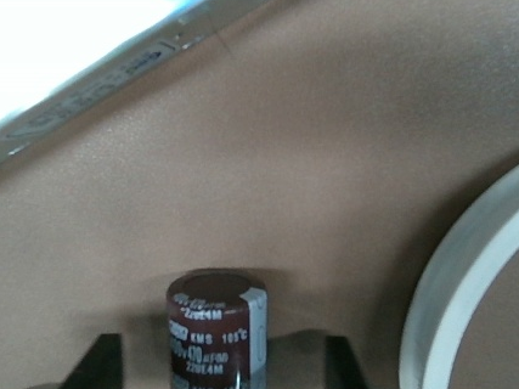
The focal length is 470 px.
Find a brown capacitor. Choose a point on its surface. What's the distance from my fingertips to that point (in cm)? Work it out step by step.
Where the fingertips would meet: pixel (222, 371), depth ≈ 16.4 cm
Brown capacitor: pixel (214, 347), depth ≈ 12.8 cm
Forward = object depth − fingertip depth = 12.8 − 16.4 = -3.6 cm
Right of the fingertips ≈ 0.0 cm
Down from the fingertips ≈ -2.0 cm
Total distance = √(forward² + right² + down²) = √((-3.6)² + 0.0² + (-2.0)²) = 4.1 cm
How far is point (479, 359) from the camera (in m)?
0.155
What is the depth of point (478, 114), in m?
0.140
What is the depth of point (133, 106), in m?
0.144
